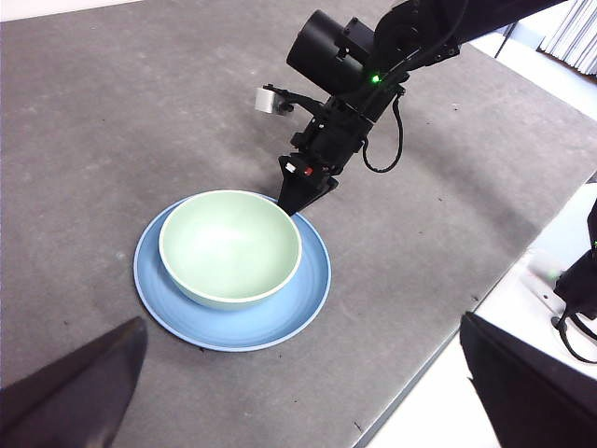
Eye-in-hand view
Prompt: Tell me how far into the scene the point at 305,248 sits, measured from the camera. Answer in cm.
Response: Its depth is about 49 cm.

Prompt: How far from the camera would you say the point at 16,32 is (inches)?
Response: The point at 16,32 sits about 26 in away.

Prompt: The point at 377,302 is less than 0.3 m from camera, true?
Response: no

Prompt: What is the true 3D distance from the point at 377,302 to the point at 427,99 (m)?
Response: Somewhere around 0.47 m.

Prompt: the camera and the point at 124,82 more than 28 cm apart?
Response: yes

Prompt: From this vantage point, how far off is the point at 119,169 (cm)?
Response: 52 cm from the camera.

